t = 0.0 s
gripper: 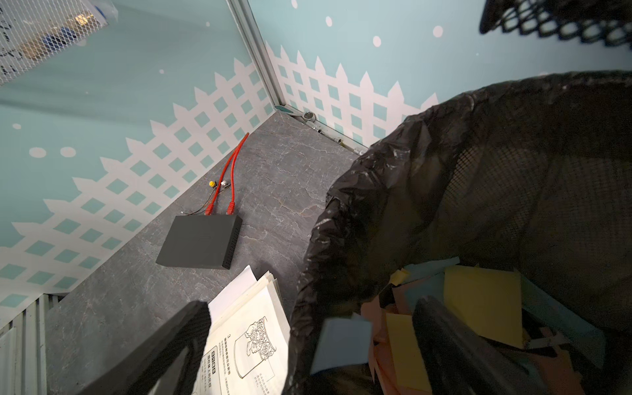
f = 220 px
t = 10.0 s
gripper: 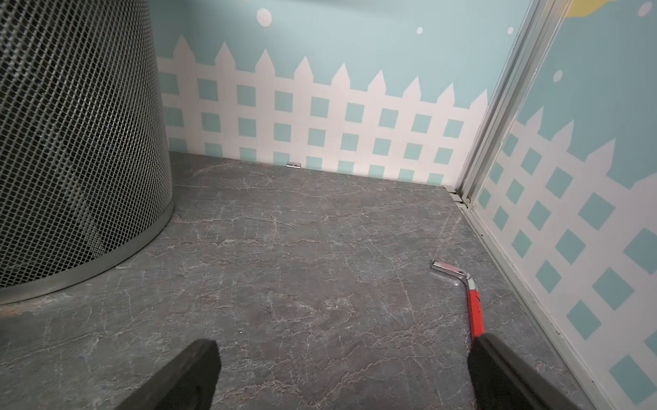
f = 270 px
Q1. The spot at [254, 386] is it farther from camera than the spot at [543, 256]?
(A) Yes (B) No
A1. B

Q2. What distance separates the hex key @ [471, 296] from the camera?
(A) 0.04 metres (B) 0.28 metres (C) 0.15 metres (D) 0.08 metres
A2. B

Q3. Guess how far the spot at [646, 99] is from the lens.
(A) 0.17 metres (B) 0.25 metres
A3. B

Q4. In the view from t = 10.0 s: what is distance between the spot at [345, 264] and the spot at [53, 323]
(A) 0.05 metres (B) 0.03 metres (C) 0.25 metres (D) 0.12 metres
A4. C

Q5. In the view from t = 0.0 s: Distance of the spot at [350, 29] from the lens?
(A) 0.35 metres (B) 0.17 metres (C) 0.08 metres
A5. A

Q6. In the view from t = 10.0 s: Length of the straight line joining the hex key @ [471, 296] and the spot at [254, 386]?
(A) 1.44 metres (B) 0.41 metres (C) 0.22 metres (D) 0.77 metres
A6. C

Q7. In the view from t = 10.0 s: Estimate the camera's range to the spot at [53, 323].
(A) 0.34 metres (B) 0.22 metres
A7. B

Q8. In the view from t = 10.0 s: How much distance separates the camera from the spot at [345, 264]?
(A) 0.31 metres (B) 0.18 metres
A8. A

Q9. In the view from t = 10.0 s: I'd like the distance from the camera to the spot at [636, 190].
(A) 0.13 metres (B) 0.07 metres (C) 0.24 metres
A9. C

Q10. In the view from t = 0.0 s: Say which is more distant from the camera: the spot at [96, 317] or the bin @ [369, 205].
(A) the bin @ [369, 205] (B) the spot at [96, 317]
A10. B

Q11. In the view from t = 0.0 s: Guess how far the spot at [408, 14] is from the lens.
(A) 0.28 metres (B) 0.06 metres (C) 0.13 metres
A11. A

